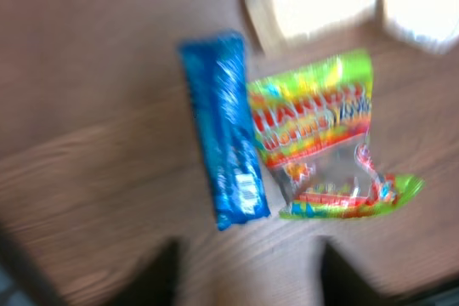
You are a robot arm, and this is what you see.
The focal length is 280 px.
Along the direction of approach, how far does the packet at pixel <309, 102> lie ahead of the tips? 18.2 cm.
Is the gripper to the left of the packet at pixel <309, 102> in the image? Yes.
